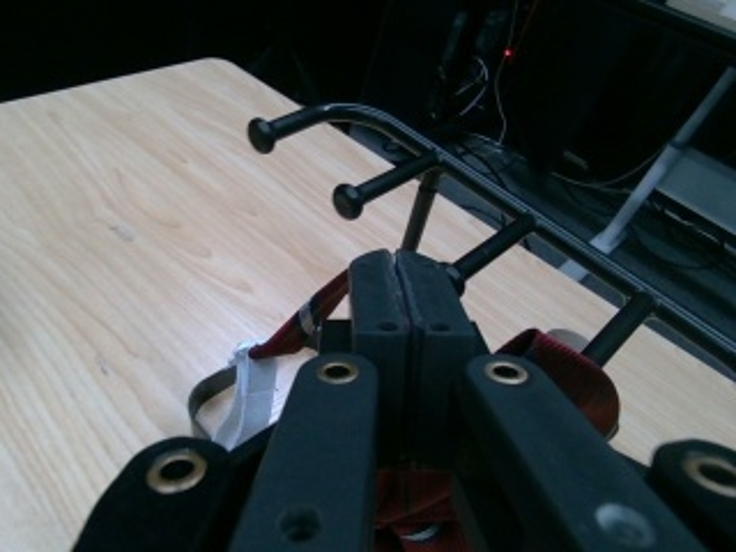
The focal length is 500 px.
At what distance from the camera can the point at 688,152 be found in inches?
55.20

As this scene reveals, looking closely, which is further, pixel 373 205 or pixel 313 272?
pixel 373 205

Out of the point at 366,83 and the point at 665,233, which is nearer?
the point at 366,83

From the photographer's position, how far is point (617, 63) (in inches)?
51.36

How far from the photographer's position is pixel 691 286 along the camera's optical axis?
63.72 inches

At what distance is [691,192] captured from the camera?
1440 millimetres

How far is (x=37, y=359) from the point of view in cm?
30.3

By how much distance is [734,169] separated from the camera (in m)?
1.374

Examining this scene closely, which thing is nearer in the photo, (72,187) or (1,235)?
(1,235)

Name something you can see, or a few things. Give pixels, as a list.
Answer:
- red strap [580,376]

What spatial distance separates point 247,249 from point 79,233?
0.130m

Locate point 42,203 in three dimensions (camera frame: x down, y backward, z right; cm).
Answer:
(-5.9, -39.7, -26.6)

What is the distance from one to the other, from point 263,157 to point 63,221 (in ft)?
0.640

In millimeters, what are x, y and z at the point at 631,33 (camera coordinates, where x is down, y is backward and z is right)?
(-610, -1269, 660)

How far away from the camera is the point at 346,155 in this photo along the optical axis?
21.14 inches

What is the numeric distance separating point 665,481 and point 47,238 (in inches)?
16.74

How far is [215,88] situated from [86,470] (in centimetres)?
45.9

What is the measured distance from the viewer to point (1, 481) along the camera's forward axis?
251 millimetres
